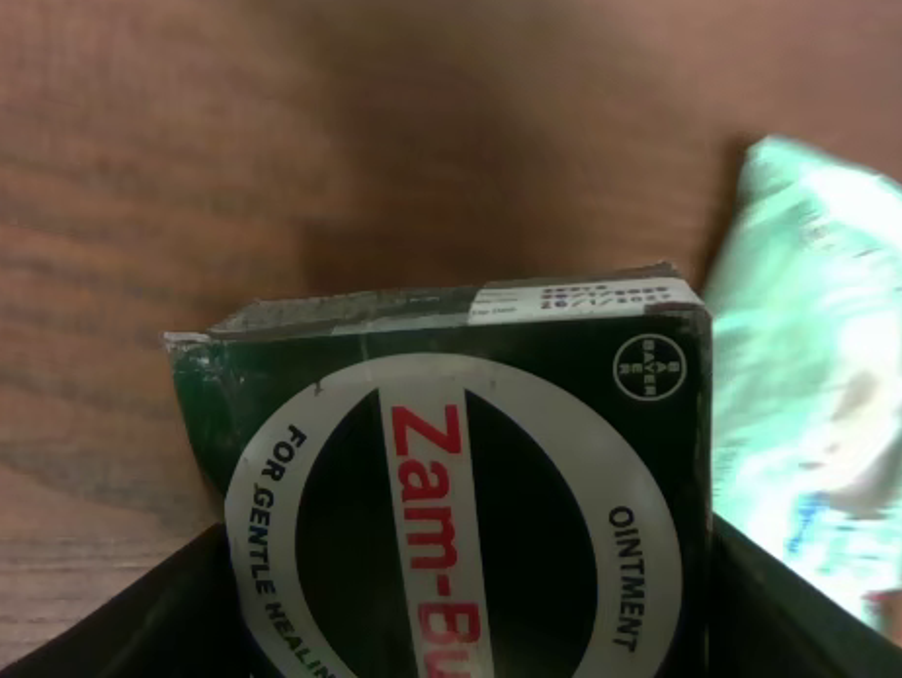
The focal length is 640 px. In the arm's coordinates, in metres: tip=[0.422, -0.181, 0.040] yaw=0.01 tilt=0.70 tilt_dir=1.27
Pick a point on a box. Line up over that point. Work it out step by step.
Box: pixel (451, 434)
Spot straight below the gripper: (453, 551)
Error right in the image ≈ -0.006 m
Error up in the image ≈ 0.016 m
Image right, in the arm's axes = (cos(yaw), sin(yaw)) = (cos(0.01), sin(0.01)) = (1.000, 0.010)
Image up, in the arm's axes = (-sin(yaw), cos(yaw)) = (-0.010, 1.000)
Move = error right × image right + error up × image up = -0.006 × (1.000, 0.010) + 0.016 × (-0.010, 1.000) = (-0.006, 0.016) m
New position = tip + move = (0.422, -0.181) + (-0.006, 0.016) = (0.416, -0.165) m
Length of the move = √((-0.006)² + 0.016²) = 0.017 m
Already lined up (within 0.02 m)? 0.017 < 0.02, so yes
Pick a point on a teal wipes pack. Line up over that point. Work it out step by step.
Teal wipes pack: pixel (869, 303)
Spot straight below the gripper: (453, 551)
Error right in the image ≈ 0.099 m
Error up in the image ≈ 0.048 m
Image right, in the arm's axes = (cos(yaw), sin(yaw)) = (cos(0.01), sin(0.01)) = (1.000, 0.010)
Image up, in the arm's axes = (-sin(yaw), cos(yaw)) = (-0.010, 1.000)
Move = error right × image right + error up × image up = 0.099 × (1.000, 0.010) + 0.048 × (-0.010, 1.000) = (0.099, 0.049) m
New position = tip + move = (0.422, -0.181) + (0.099, 0.049) = (0.521, -0.132) m
Length of the move = √(0.099² + 0.049²) = 0.110 m
Already lined up (within 0.02 m)? 0.110 ≥ 0.02, so no
